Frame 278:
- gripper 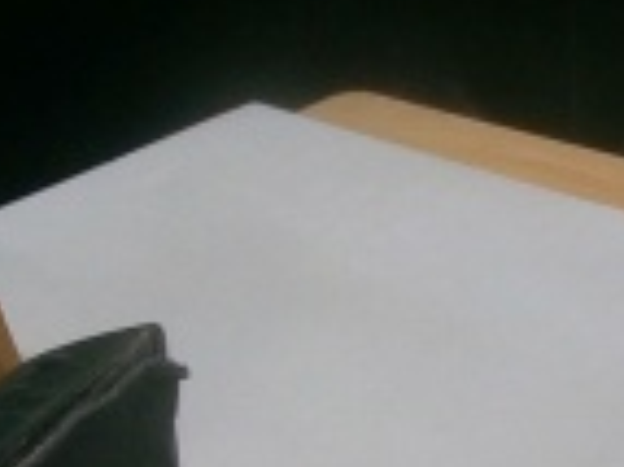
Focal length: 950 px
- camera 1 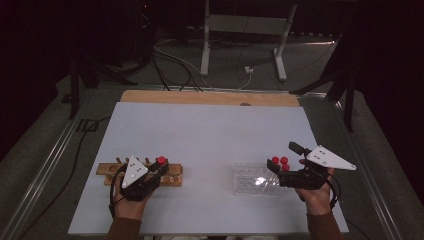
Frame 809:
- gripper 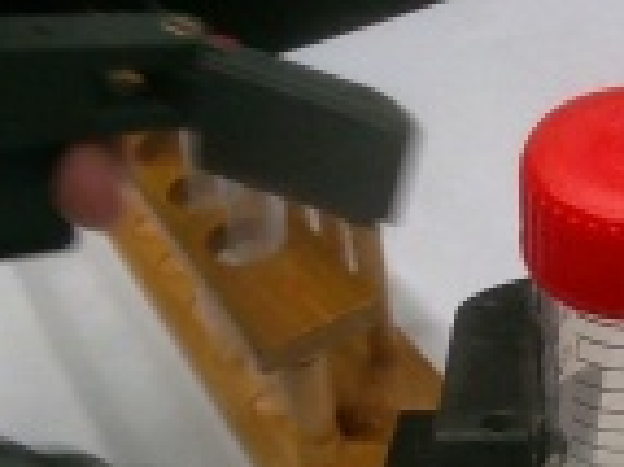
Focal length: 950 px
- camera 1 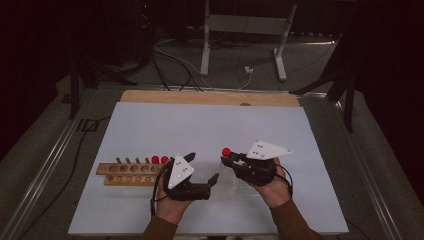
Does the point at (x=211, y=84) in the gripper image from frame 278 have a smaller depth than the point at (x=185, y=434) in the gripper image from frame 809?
no
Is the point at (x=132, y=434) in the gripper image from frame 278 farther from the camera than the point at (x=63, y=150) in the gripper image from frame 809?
no
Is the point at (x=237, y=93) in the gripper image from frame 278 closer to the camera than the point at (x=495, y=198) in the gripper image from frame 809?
no
